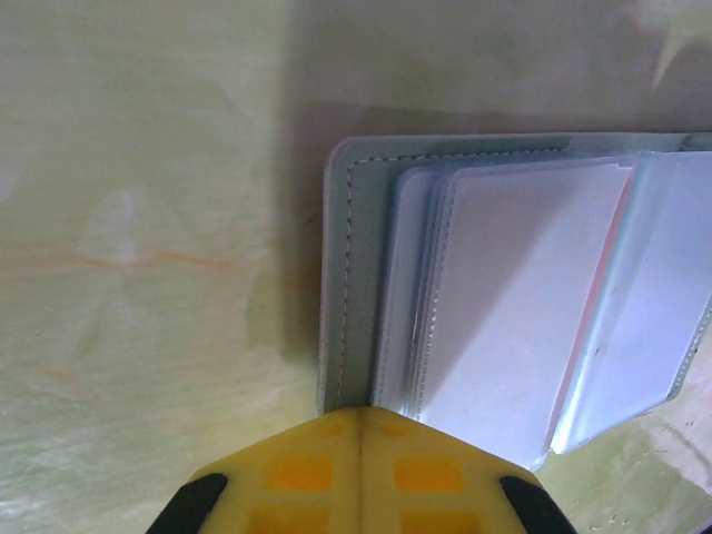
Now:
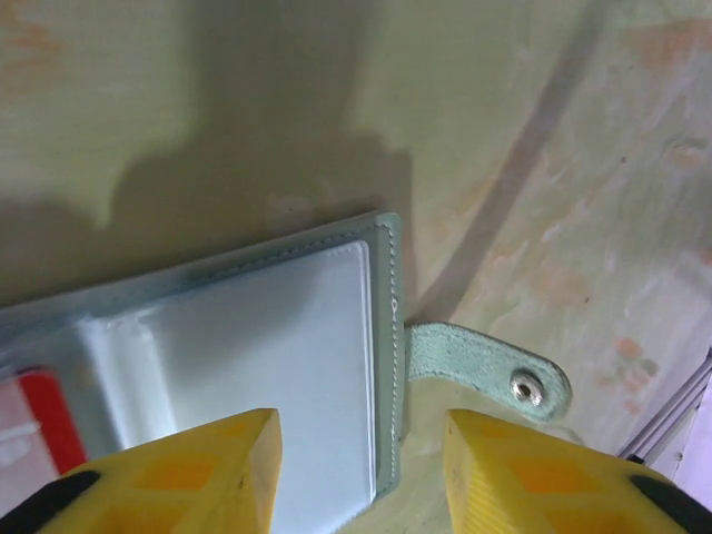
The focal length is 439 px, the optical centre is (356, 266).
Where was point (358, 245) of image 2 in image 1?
out of view
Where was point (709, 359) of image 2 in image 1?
out of view
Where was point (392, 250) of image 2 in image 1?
out of view
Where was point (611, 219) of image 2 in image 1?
out of view
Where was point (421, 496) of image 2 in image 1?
[668, 420]
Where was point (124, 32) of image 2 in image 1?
out of view
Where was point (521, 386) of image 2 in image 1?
out of view
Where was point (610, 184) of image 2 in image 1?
out of view
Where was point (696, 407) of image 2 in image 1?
out of view
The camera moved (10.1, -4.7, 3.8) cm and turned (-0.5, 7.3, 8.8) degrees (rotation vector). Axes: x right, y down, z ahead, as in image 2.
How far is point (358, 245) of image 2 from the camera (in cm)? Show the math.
In image 1: out of view, so can't triangulate
Depth ~ 10.8 cm
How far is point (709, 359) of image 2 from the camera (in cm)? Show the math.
In image 1: out of view, so can't triangulate
Depth ~ 50.8 cm
